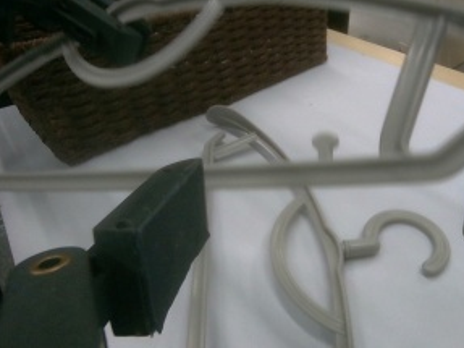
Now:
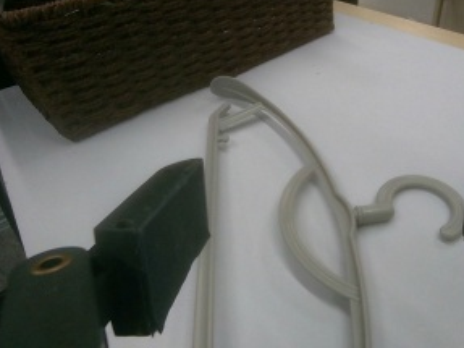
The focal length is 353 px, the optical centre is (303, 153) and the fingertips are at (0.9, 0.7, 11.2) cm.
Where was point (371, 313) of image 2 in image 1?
[356, 346]
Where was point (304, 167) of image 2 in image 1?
[295, 199]
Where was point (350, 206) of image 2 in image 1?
[338, 239]
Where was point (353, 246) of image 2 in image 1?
[340, 280]
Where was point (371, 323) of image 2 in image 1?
out of view
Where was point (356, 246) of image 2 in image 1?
[343, 280]
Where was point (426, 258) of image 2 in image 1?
[409, 292]
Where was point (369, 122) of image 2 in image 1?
[358, 155]
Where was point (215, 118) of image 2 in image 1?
[211, 146]
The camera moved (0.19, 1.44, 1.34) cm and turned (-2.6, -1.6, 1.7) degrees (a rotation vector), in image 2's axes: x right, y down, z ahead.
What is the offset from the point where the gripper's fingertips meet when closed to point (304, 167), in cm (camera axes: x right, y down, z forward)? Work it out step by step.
Same point in image 1: (295, 199)
Lens distortion: small
Corrected for the turn = (295, 199) rotated by (2.6, 1.6, -1.7) degrees = (306, 183)
Disparity in y = 183 - 167 = 16 px
Pixels from centre = 183 - 153 = 30 px
Depth = (focal length · move down - pixels from centre · move ahead) / disparity = (353 · 1.44 - 30 · 1.34) / 16 = (508.32 - 40.2) / 16 = 468.12 / 16 = 29.3 cm
Right of the camera = (x - centre x) · depth / focal length = (304 - 303) · 29.3 / 353 = 0.1 cm
Down from the camera = (y - centre y) · depth / focal length = (167 - 153) · 29.3 / 353 = 1.2 cm
Offset = (right, down, depth) - fingertips = (0.1, 1.2, 29.3) - (0.9, 0.7, 11.2) = (-0.8, 0.5, 18.1) cm
Between the fingers? no
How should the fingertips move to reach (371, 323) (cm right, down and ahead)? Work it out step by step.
Same point in image 1: out of view, so can't triangulate
Estimated depth ≈ 19.8 cm
Right of the camera = (x - centre x) · depth / focal length = (371 - 303) · 19.8 / 353 = 3.8 cm
Down from the camera = (y - centre y) · depth / focal length = (323 - 153) · 19.8 / 353 = 9.5 cm
Offset = (right, down, depth) - fingertips = (3.8, 9.5, 19.8) - (0.9, 0.7, 11.2) = (2.9, 8.8, 8.6) cm
Between the fingers? no
